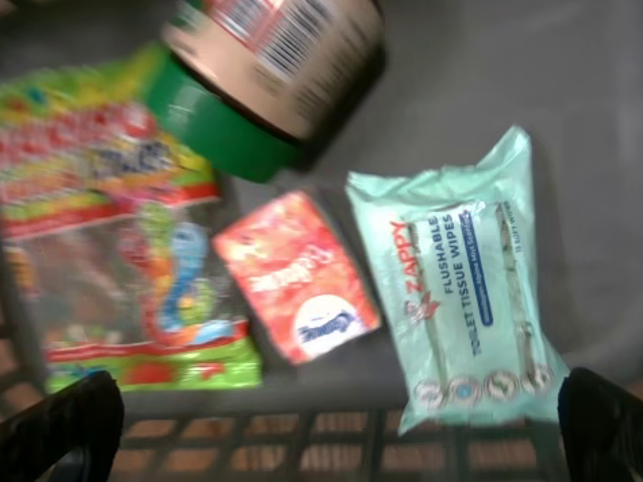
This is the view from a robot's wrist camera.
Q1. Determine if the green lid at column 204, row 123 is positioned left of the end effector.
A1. Yes

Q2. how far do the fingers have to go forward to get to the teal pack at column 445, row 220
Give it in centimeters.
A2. 10.0 cm

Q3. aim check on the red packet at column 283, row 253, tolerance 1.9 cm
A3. No

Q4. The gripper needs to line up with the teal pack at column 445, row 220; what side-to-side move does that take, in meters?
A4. 0.044 m to the right

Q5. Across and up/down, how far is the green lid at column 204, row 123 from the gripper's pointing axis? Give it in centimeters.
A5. 5.0 cm to the left / 4.0 cm up

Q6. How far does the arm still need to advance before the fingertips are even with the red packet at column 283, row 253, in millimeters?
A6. 110 mm

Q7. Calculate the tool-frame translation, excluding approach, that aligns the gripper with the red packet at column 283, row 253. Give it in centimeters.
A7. 2.7 cm to the left / 2.3 cm down

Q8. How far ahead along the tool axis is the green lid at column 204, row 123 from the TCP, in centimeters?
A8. 9.1 cm

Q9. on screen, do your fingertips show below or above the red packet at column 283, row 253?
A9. Below

